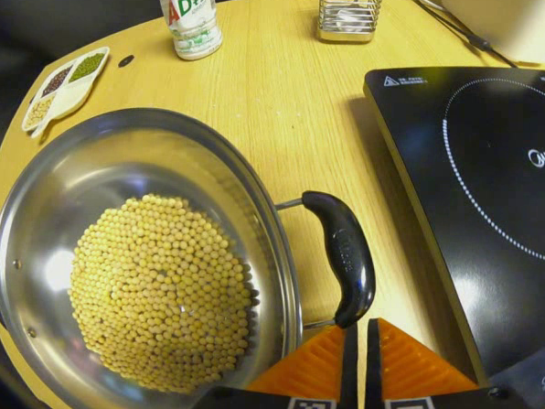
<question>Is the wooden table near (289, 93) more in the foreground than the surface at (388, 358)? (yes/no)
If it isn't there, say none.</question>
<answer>No.</answer>
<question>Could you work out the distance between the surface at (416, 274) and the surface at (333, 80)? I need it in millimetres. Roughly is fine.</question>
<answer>246 mm.</answer>
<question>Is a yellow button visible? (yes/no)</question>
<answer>No.</answer>
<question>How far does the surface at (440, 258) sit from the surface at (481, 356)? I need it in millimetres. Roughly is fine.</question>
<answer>79 mm.</answer>
